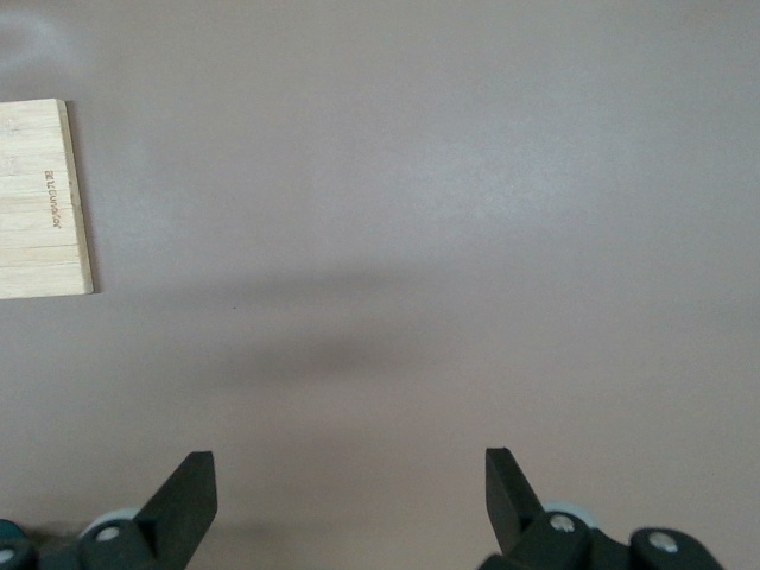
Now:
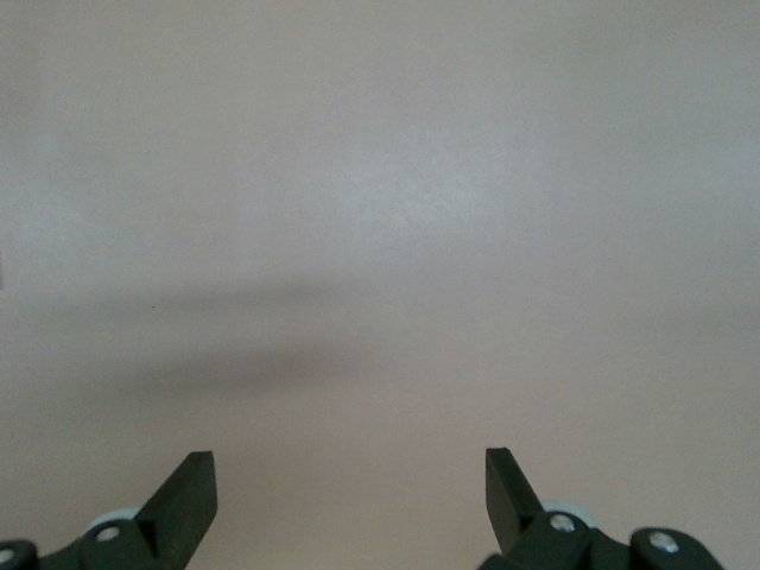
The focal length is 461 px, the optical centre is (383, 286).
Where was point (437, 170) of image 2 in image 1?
[520, 159]
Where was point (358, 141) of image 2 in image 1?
[434, 133]
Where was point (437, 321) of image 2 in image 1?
[521, 321]
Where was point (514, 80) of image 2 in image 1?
[608, 54]
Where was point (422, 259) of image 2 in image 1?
[504, 255]
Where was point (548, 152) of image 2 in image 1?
[647, 133]
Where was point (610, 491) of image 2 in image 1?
[724, 512]
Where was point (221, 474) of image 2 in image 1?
[301, 472]
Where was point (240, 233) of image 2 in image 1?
[316, 233]
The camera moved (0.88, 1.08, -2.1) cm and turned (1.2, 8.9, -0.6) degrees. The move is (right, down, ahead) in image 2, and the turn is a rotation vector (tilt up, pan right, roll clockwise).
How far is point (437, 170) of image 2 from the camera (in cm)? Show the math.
Match in image 1: (520, 159)
Lens distortion: small
With the camera's turn undone = (520, 159) rotated by (-1.2, -8.9, 0.6) degrees = (446, 174)
Parallax in x = 446 - 437 = 9 px, too small to triangulate
Depth ~ 57.0 cm
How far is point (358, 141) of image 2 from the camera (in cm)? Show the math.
Match in image 1: (434, 133)
Lens distortion: small
With the camera's turn undone = (434, 133) rotated by (-1.2, -8.9, 0.6) degrees = (364, 145)
Parallax in x = 364 - 358 = 6 px, too small to triangulate
Depth ~ 55.9 cm
